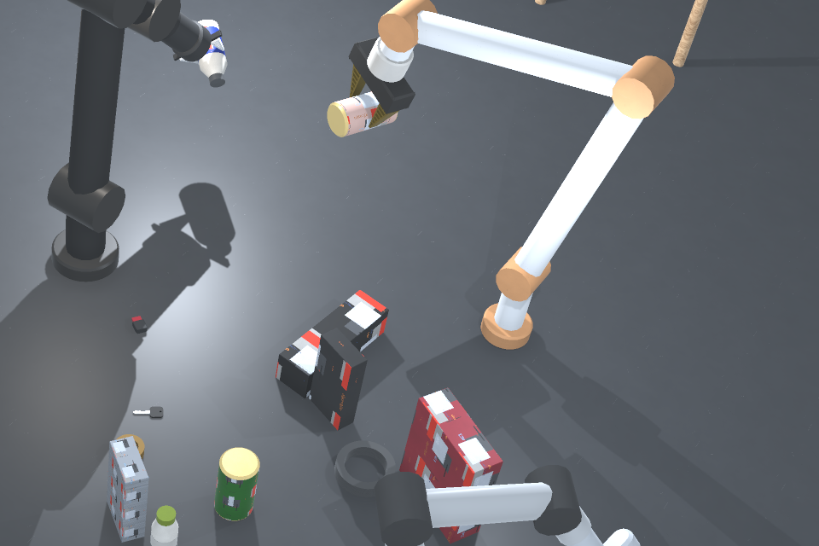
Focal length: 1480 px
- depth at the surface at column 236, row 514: 2.46m.
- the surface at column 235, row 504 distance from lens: 2.44m.
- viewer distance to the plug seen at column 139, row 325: 2.73m.
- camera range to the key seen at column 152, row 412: 2.60m.
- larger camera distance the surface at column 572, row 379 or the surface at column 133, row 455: The surface at column 572, row 379.
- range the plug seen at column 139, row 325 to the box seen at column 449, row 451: 0.67m.
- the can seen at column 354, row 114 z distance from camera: 2.72m.
